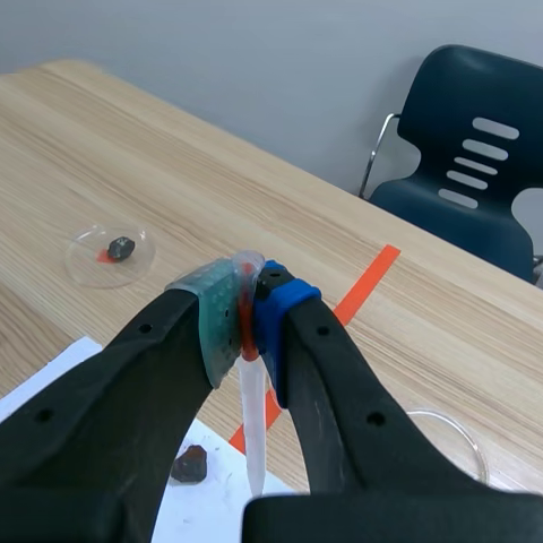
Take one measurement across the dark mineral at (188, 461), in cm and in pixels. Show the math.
Real size ≈ 2.5 cm
Edges: (188, 447), (188, 483)
Size in the image = 483 - 447 = 36 px
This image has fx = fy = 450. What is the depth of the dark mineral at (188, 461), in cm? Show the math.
Depth = focal length * real size / size in the image = 450 * 2.5 / 36 = 31.2 cm
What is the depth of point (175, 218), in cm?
53.4
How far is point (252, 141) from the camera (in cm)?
122.4
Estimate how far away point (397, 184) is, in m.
1.191
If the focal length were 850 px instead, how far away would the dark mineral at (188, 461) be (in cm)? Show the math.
Depth = focal length * real size / size in the image = 850 * 2.5 / 36 = 59.0 cm
